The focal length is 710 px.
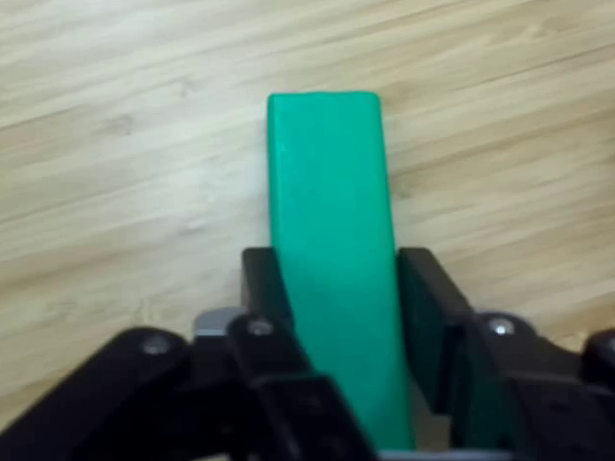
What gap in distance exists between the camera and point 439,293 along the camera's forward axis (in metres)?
0.150

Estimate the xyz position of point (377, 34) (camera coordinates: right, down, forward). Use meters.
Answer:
(0.020, -0.057, 0.210)

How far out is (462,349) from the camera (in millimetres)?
138

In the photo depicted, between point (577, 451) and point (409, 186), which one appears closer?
point (577, 451)

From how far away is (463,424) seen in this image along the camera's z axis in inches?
5.42

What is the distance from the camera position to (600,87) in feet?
0.682

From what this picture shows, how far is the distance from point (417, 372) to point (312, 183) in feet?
0.161

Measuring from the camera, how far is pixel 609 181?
0.652 feet

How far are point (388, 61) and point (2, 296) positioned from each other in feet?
0.408

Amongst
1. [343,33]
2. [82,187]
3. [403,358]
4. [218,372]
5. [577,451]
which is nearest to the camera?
[577,451]

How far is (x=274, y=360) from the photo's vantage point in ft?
0.385

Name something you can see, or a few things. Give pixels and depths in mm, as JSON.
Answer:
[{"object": "green block", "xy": [337, 249], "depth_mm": 168}]

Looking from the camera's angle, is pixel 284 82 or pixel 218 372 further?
pixel 284 82

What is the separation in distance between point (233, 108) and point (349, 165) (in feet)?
0.142

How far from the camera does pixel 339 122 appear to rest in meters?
0.178

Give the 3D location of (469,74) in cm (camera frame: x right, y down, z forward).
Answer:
(4.5, -4.4, 20.7)

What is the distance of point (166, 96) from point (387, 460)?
131 mm

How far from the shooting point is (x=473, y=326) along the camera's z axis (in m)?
0.135
